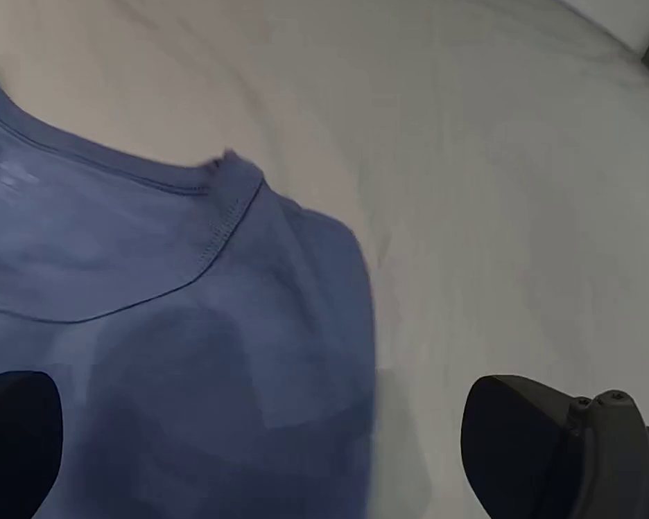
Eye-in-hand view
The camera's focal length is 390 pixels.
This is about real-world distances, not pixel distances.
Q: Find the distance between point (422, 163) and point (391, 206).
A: 50 mm.
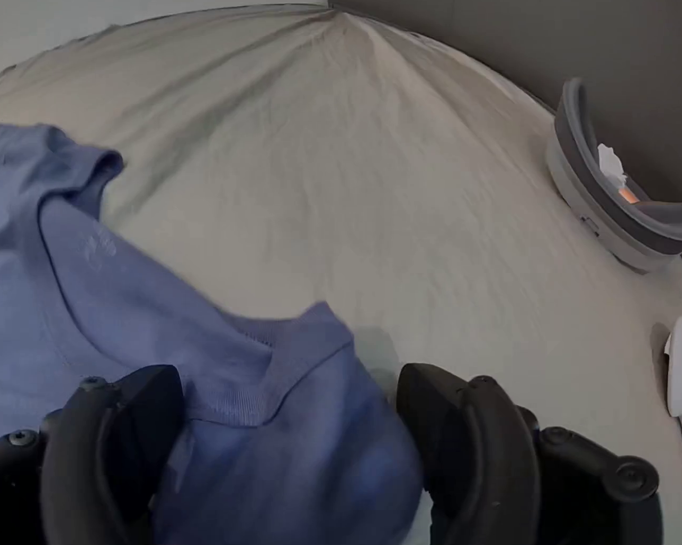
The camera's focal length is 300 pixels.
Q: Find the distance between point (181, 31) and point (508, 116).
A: 503 mm.
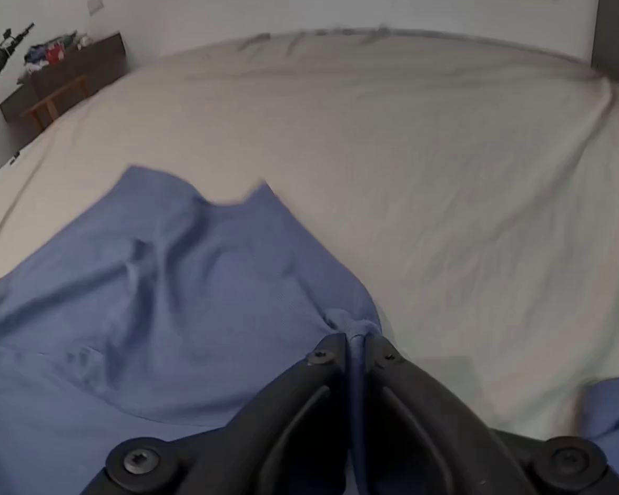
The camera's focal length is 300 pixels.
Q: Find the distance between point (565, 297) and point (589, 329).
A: 29 mm.
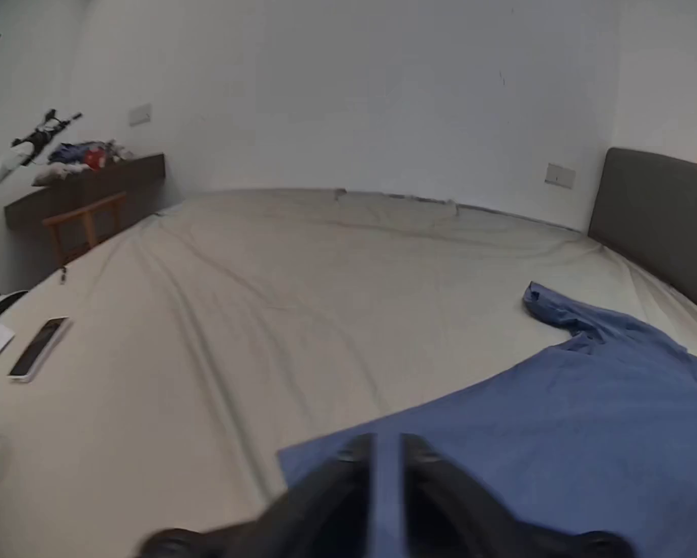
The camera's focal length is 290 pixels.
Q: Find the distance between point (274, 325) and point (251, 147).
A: 1151 mm.
